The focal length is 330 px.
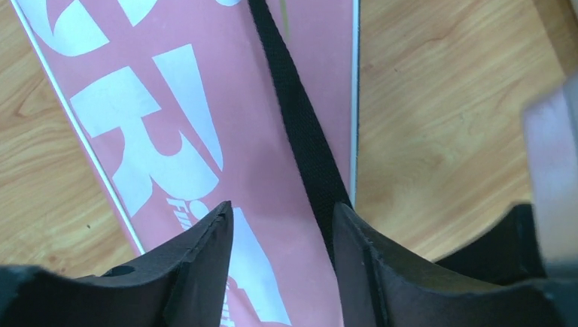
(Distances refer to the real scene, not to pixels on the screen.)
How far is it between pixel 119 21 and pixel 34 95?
0.286ft

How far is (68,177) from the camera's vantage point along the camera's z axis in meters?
0.233

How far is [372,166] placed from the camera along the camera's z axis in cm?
24.9

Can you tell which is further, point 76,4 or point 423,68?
point 423,68

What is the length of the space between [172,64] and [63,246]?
6.49 inches

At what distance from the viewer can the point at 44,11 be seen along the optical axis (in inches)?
8.12

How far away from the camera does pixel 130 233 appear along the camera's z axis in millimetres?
237

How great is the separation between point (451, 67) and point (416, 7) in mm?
51

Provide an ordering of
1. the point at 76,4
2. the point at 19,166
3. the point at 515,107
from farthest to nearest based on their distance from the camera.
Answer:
the point at 515,107, the point at 19,166, the point at 76,4

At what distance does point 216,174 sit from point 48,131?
5.06 inches

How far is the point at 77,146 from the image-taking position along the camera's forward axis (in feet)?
0.755

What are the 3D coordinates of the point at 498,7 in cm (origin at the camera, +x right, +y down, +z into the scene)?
(15.2, -11.3, 23.7)

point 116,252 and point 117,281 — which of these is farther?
point 116,252

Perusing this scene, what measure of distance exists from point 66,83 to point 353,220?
0.206 m

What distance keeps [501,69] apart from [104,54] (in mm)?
277

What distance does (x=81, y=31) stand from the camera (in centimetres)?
19.8

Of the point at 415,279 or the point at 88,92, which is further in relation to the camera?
the point at 88,92

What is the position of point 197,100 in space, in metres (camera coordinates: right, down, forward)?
(-0.057, -0.040, 0.204)

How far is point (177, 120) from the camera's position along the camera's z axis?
20.6cm

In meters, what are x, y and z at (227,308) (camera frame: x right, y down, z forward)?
(-0.040, 0.095, 0.209)

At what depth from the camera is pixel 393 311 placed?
0.209 ft

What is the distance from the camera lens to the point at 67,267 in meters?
0.244

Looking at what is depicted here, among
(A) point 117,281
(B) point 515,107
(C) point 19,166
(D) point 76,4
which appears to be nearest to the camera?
(A) point 117,281
